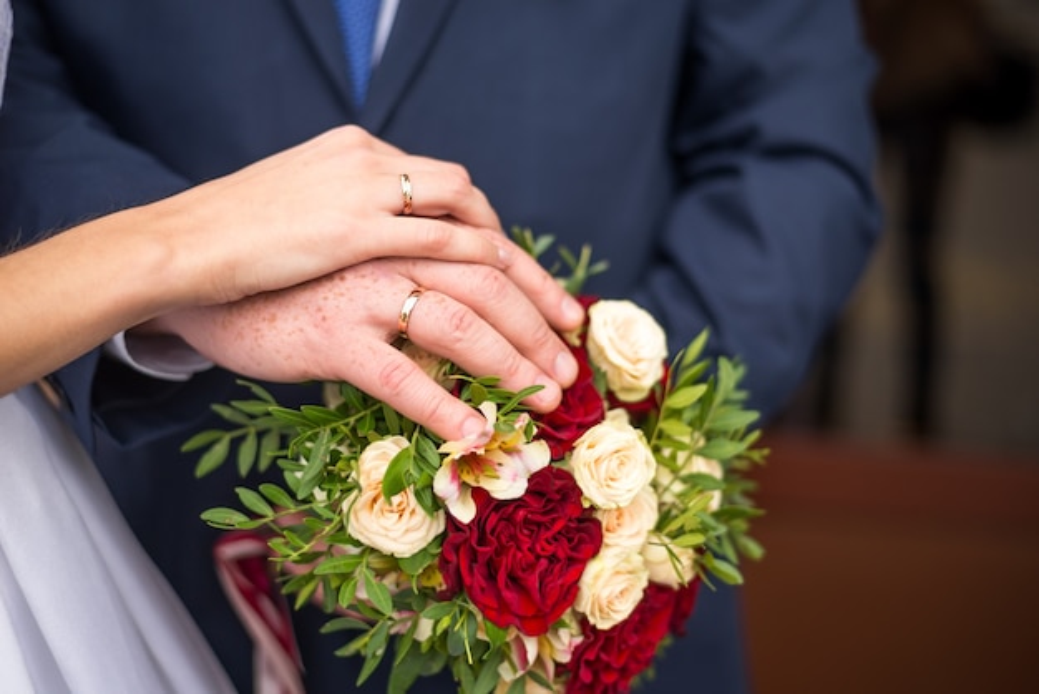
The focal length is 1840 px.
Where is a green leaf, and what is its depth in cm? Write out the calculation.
Location: (314, 465)
Opposite edges: (301, 498), (327, 430)
Size in the image = √((327 − 301)² + (498 − 430)²) = 73 px
Physical size ≈ 3.1 cm
Distance = focal length × physical size ÷ size in the image = 1840 × 3.1 ÷ 73 = 78.1 cm
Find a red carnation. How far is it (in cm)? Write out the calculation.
Location: (523, 552)
Opposite edges: (473, 601), (580, 495)
Size in the image = √((580 − 473)² + (601 − 495)²) = 151 px
Physical size ≈ 6.3 cm
Distance = focal length × physical size ÷ size in the image = 1840 × 6.3 ÷ 151 = 76.8 cm
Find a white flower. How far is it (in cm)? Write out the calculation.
Location: (390, 513)
Opposite edges: (364, 450), (409, 555)
Size in the image = √((409 − 364)² + (555 − 450)²) = 114 px
Physical size ≈ 4.7 cm
Distance = focal length × physical size ÷ size in the image = 1840 × 4.7 ÷ 114 = 75.9 cm
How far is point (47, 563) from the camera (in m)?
0.806
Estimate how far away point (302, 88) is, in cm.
92.6
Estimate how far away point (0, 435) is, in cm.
82.5
